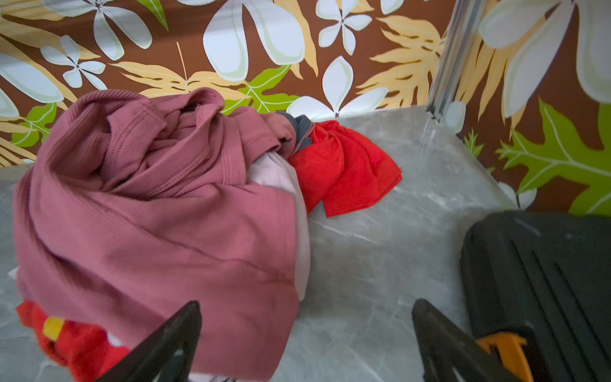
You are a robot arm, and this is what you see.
**Question:** The point at column 464, row 100 farther than the point at column 486, row 20 by? Use cm.
**Answer:** 6.9 cm

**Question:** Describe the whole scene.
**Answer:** A pile of crumpled fabric, mostly dusty pink with some red and white pieces, sits on a grey surface. Behind it are panels with a pattern of white flowers and green and yellow leaves on brown, and a black plastic object with an orange part is at the right. Two dark gripper fingers reach in from the bottom edge.

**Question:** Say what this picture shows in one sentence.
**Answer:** A robot or hand-held gripper faces a heap of pink, red and white fabric on a grey surface in front of floral-patterned panels.

**Question:** distance from camera to the point at column 410, row 342? Use cm.
**Answer:** 20.4 cm

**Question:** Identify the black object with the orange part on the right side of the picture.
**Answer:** It appears to be a hard black plastic case with an orange latch.

**Question:** Need to know the nearer one: the pink garment seen at column 148, row 215 or the point at column 479, row 365.
**Answer:** the point at column 479, row 365

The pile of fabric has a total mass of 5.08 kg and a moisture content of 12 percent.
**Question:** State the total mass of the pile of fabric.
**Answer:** 5.08 kg

**Question:** Along the viewing direction, how far away is the point at column 335, row 131? Use cm.
**Answer:** 38.6 cm

